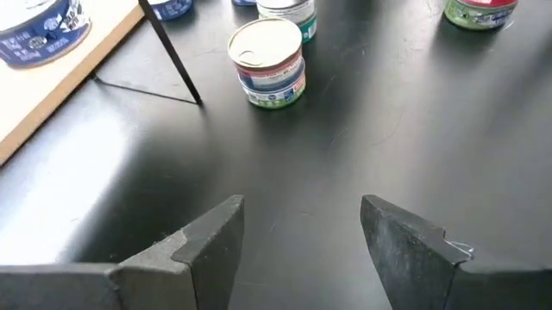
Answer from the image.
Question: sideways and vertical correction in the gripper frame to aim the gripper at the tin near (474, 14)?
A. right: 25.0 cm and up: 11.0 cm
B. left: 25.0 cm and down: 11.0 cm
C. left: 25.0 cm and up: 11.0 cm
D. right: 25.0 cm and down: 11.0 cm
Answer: A. right: 25.0 cm and up: 11.0 cm

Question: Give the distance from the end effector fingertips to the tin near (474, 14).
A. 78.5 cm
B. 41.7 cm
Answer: B. 41.7 cm

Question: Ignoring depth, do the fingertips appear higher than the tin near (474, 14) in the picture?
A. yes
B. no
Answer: B. no

